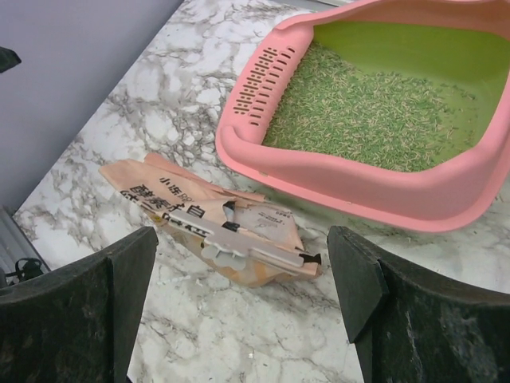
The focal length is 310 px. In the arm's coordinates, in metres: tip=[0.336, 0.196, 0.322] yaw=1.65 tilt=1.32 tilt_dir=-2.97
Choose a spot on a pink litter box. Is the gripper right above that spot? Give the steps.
Pink litter box: at (452, 43)
Where the gripper would land: (328, 296)
Offset right in the picture ≈ 0.205 m
Offset up in the picture ≈ 0.300 m
Picture right, in the arm's axes = (cos(yaw), sin(yaw)) = (cos(1.65), sin(1.65)) = (-0.079, 0.997)
Picture up, in the arm's axes = (-sin(yaw), cos(yaw)) = (-0.997, -0.079)
Move = offset right × picture right + offset up × picture up = 0.205 × (-0.079, 0.997) + 0.300 × (-0.997, -0.079) = (-0.315, 0.181) m
Target = tip + move = (0.336, 0.196) + (-0.315, 0.181) = (0.021, 0.377) m
Distance to move = √((-0.315)² + 0.181²) = 0.363 m
Lined up (within 0.02 m)? 0.363 ≥ 0.02, so no
